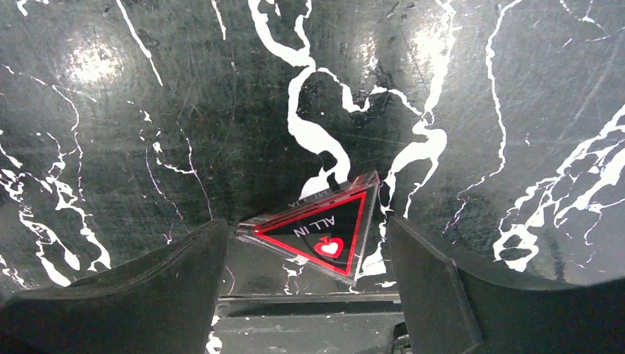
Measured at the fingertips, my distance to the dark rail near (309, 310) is 9.2 cm.
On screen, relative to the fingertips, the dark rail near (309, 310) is lower.
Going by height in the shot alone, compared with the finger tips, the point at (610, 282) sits lower.
